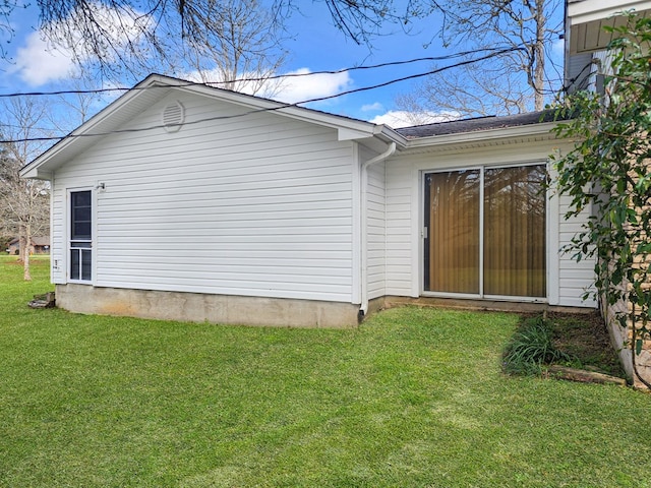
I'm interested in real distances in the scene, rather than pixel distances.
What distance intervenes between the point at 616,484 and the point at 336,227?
13.8 ft

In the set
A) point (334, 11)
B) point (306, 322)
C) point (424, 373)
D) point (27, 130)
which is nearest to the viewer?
point (334, 11)

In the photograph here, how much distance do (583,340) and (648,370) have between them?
3.87 ft

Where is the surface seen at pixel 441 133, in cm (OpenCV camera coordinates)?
(182, -172, 666)

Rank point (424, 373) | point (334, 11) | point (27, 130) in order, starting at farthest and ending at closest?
point (27, 130) → point (424, 373) → point (334, 11)

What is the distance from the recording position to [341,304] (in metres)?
5.90

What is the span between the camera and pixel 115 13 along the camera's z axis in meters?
3.16

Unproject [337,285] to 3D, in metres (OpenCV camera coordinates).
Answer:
(0.16, 0.57, 5.94)

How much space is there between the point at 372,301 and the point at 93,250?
5795 mm

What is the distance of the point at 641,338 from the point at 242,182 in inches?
214

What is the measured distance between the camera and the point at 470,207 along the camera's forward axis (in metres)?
6.29

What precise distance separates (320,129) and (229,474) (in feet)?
15.4

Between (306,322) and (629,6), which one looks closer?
(629,6)

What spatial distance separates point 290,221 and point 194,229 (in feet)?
6.26

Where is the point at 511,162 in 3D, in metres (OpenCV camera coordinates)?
(2.60, -1.15, 5.99)

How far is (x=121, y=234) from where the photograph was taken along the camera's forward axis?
808cm

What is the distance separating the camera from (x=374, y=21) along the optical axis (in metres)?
3.36

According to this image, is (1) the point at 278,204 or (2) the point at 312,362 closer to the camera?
(2) the point at 312,362

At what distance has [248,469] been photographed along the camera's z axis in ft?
8.50

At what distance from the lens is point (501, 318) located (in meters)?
5.55

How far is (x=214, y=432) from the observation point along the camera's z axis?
3086 millimetres

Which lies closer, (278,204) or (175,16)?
(175,16)

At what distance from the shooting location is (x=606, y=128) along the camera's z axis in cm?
251
